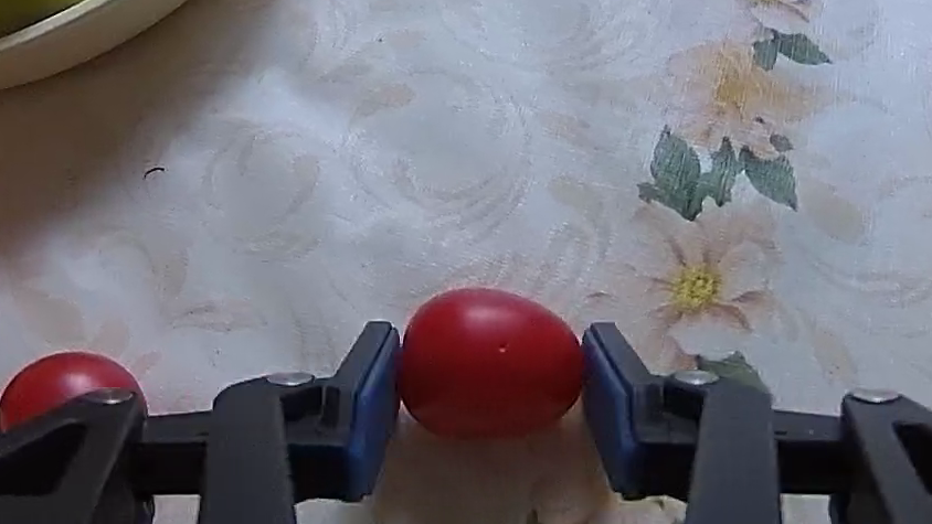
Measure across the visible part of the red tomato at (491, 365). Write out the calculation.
Real size ≈ 2.5 cm
Edges: (491, 289), (491, 437)
Size in pixels = 437 - 289 = 148 px
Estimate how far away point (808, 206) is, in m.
0.180
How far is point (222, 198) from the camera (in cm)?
19.1
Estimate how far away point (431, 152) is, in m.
0.197
